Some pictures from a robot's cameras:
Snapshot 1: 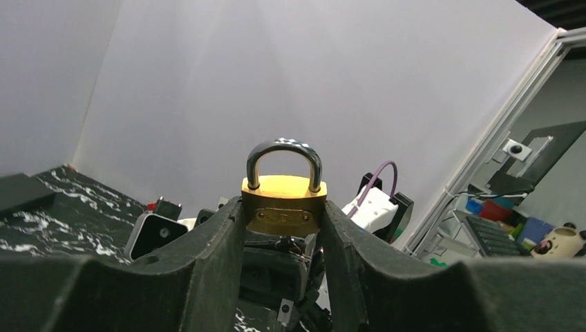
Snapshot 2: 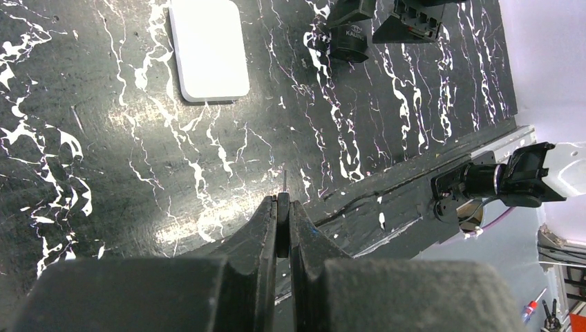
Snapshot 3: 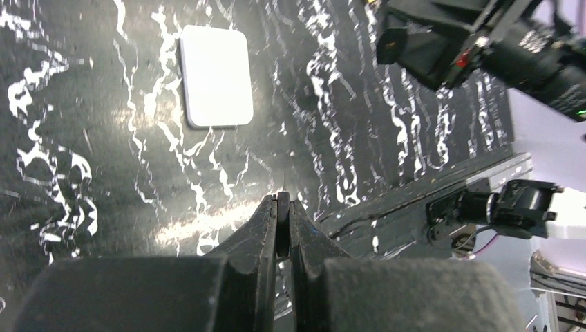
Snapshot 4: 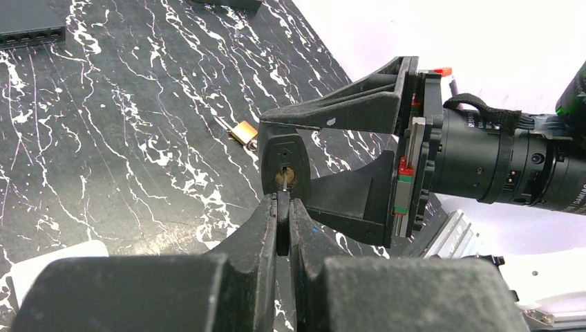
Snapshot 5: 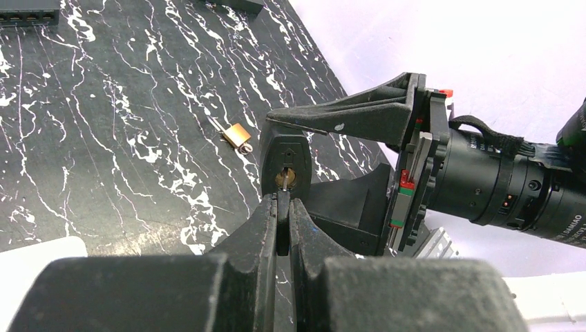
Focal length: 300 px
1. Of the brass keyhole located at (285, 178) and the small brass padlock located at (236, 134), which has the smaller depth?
the brass keyhole
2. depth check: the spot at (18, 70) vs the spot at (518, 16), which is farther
the spot at (518, 16)
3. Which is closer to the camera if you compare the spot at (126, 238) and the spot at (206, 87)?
the spot at (126, 238)
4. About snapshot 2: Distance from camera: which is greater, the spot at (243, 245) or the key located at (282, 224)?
the key located at (282, 224)
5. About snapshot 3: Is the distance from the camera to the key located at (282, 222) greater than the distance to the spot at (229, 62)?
no
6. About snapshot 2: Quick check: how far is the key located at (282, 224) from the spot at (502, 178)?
508 mm
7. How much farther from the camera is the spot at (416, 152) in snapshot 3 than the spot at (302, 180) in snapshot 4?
335 mm
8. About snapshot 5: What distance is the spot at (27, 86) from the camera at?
328 mm
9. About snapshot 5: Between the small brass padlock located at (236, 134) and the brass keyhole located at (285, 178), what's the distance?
308 mm
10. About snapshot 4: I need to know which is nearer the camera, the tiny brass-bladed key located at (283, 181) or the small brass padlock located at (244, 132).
the tiny brass-bladed key
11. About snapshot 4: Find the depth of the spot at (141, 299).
31 mm
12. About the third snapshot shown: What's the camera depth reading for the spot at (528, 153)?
703 mm
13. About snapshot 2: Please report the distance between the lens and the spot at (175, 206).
311 mm
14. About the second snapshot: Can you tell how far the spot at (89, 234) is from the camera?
273 mm
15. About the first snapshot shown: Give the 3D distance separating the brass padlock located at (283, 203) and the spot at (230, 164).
758 mm
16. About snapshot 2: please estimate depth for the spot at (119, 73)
288 mm
